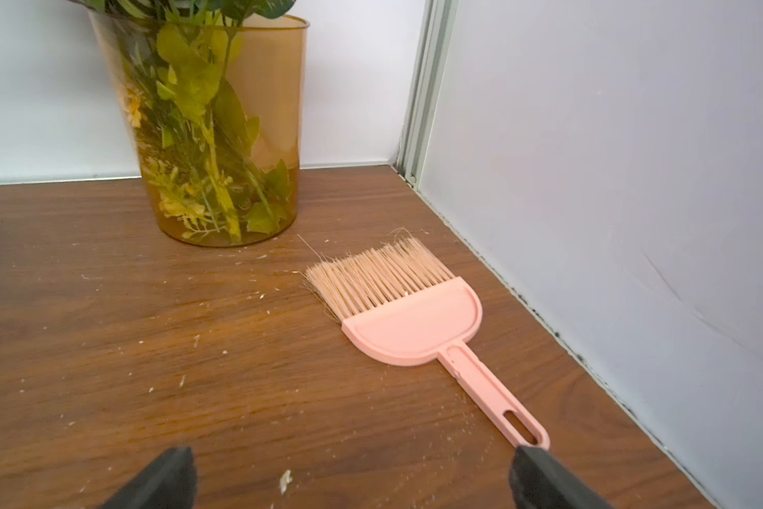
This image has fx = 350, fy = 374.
Depth-wise, along the approach, the pink handle at (456, 355) lies in front of the fingers by 13.8 cm.
The left-right offset of the pink handle at (456, 355) with respect to the end effector is 8.6 cm to the right.
